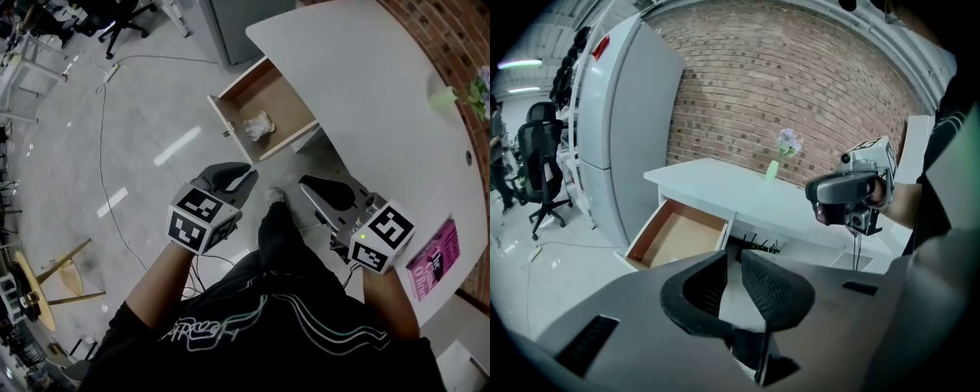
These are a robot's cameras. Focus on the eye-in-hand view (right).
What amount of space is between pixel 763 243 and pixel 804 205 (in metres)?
0.624

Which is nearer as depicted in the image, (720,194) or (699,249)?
(720,194)

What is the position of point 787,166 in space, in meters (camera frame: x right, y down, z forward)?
(0.422, -0.241, 0.878)

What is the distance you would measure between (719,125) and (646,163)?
2.106ft

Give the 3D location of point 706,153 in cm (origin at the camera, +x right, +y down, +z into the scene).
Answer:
(-25.3, -36.8, 94.7)

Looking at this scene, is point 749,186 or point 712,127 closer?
point 749,186

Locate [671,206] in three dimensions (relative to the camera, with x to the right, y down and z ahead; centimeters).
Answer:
(-32.1, 5.2, 53.7)

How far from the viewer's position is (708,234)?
0.543 m

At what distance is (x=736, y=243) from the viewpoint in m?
1.024

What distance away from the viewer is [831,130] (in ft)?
2.281

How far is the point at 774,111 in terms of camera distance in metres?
0.733

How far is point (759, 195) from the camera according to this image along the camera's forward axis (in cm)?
49.0

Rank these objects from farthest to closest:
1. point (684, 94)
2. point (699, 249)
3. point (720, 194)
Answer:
point (684, 94), point (699, 249), point (720, 194)

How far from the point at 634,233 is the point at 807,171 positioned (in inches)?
60.29

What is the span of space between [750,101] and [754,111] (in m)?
0.086

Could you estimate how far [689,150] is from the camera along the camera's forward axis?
3.148ft

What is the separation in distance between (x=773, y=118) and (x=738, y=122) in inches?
10.48

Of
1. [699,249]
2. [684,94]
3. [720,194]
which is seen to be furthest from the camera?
[684,94]

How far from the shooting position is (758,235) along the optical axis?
3.306 feet

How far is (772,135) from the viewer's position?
0.807m

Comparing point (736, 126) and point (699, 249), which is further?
point (736, 126)

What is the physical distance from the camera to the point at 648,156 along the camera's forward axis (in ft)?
2.396

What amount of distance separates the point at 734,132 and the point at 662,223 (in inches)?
31.87
